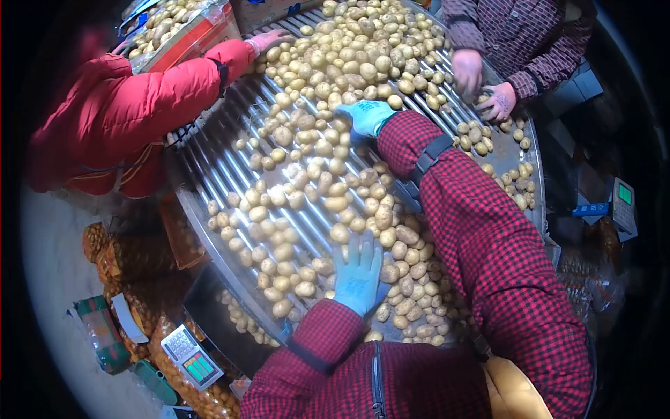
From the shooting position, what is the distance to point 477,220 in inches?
8.67

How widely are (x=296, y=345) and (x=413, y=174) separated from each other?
349 mm

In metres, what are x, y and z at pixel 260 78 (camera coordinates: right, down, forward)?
(-0.247, -0.385, 0.481)

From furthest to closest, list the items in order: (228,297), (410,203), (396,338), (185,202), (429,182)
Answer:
(228,297) > (396,338) > (185,202) > (410,203) > (429,182)

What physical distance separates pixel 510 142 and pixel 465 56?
301 millimetres

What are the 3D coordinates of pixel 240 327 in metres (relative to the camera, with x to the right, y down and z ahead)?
(-0.418, 0.442, 0.678)

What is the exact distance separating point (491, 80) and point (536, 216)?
45.6 centimetres

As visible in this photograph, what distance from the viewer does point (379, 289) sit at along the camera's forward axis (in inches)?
16.92

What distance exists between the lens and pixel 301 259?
47.9 cm

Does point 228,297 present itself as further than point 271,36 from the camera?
Yes

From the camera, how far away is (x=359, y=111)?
36.6 centimetres

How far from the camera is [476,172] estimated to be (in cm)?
23.8

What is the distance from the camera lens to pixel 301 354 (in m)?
0.31

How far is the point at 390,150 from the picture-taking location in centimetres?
31.5

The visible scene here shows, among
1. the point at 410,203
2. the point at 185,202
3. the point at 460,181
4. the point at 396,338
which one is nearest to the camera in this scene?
the point at 460,181

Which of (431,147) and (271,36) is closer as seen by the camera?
(431,147)

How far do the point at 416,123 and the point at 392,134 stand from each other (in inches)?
1.60

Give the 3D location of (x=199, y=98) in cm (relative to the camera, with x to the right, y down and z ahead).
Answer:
(-29.1, -22.9, 30.2)

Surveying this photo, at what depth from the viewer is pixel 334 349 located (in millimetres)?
318

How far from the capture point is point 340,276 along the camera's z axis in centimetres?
41.1

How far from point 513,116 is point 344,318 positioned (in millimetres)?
753

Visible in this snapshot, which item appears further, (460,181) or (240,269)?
(240,269)

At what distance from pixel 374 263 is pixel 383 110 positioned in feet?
0.99
